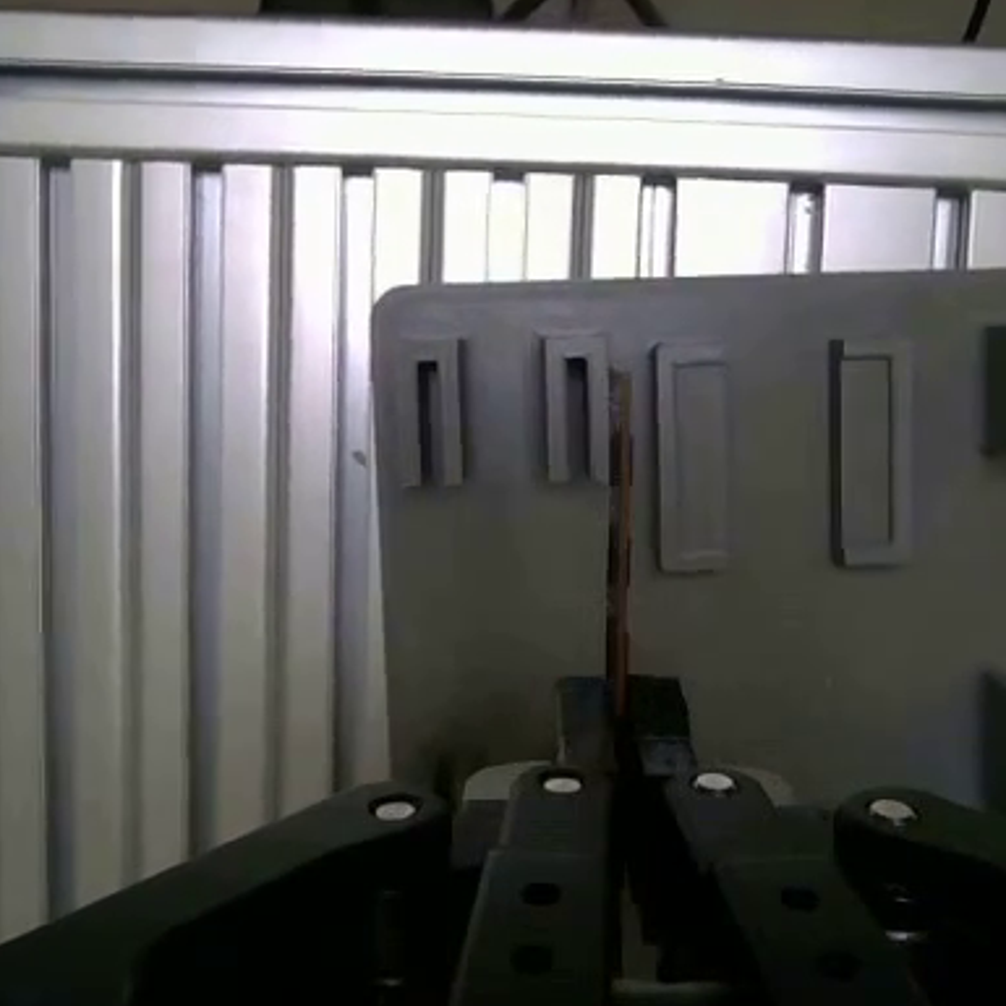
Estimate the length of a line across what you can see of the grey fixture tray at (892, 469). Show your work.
True size ≈ 13.7 cm
Edges: (795, 278), (795, 787)
Apparent size = 787 - 278 = 509 px
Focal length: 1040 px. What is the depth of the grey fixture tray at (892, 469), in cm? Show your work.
Depth = focal length × true size / apparent size = 1040 × 13.7 / 509 = 28.0 cm
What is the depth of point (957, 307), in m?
0.27
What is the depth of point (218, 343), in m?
0.28
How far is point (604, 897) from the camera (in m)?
0.10
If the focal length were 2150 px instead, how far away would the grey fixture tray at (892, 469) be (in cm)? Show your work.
Depth = focal length × true size / apparent size = 2150 × 13.7 / 509 = 57.9 cm
